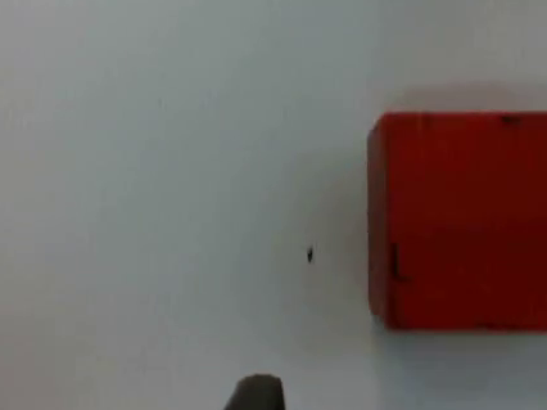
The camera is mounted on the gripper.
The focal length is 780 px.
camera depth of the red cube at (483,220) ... 174 millimetres
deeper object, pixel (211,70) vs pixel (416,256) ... Pixel (211,70)
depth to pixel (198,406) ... 225 millimetres
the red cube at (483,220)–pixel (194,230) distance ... 88 millimetres
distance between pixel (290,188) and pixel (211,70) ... 41 millimetres
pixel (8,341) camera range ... 228 millimetres
